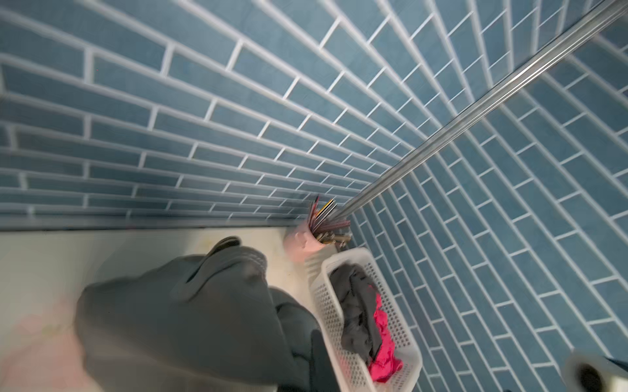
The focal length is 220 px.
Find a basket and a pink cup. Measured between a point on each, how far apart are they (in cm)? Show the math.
Basket: pixel (352, 362), depth ~ 52.3 cm
Pink cup: pixel (302, 245), depth ~ 61.0 cm
Offset across the image ~ 27.6 cm
Depth offset = 61.0 - 52.3 = 8.7 cm
Total distance = sqrt(offset across the image**2 + depth offset**2) = sqrt(27.6**2 + 8.7**2) = 28.9 cm
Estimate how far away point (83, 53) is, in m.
0.217
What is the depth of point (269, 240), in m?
0.639
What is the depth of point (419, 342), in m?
0.681
